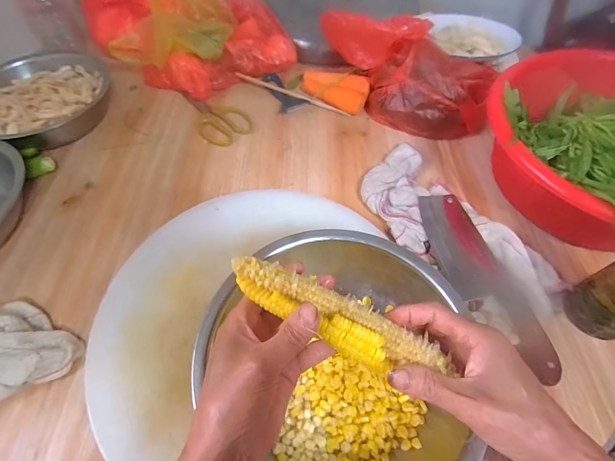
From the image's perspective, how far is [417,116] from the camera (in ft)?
2.05

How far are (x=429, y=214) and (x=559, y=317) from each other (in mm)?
214

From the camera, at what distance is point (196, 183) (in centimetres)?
59.7

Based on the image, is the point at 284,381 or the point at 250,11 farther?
the point at 250,11

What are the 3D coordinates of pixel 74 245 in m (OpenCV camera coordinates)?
(-0.374, 0.023, 0.527)

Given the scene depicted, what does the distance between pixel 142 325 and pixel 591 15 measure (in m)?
1.28

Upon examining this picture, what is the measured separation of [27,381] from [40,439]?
6.9 cm

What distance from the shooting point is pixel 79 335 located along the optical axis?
1.458ft

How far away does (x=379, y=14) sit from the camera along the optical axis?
2.786 ft

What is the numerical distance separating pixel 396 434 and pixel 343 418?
0.06 m

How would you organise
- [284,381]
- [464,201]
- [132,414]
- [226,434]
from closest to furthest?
[226,434] < [284,381] < [132,414] < [464,201]

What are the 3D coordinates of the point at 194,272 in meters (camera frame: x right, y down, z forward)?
(-0.161, 0.060, 0.470)

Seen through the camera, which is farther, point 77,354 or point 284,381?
point 77,354

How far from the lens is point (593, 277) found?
43.1 cm

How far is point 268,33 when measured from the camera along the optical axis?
752 mm

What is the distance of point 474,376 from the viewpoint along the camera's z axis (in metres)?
0.25

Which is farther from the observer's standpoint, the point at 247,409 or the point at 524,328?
the point at 524,328

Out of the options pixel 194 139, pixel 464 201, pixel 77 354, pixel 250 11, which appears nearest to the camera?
pixel 77 354

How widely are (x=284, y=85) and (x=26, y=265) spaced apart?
0.59m

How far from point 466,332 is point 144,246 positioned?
43.9cm

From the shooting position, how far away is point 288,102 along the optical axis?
708 mm

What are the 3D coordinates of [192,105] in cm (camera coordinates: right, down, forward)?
(-24.5, -26.6, 70.0)

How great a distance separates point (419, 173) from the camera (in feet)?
2.00
